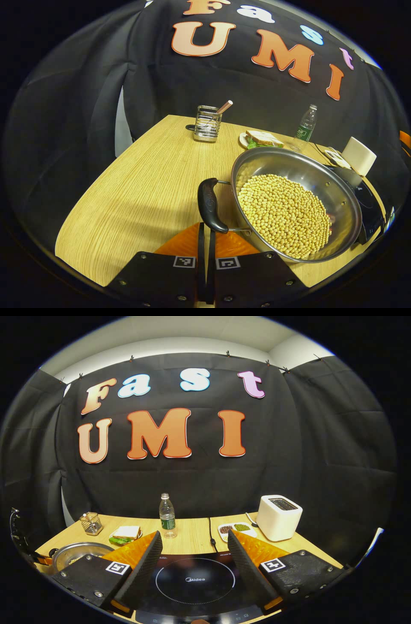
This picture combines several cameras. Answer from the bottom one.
Checking the white toaster near (279, 516) against the spot at (142, 425), the farther from the camera turns out to be the spot at (142, 425).
Comparing how far the spot at (286, 430) and the spot at (219, 562) are from the camera, the farther is the spot at (286, 430).
The z-distance from the camera to the spot at (129, 519) is 65 cm.
Along the camera's viewing axis, the spot at (146, 563) is 8 cm out.
The spot at (166, 455) lies at roughly 69 cm from the camera.
A string stretched from the white toaster near (279, 516) to the spot at (286, 430) would measure 68 cm.
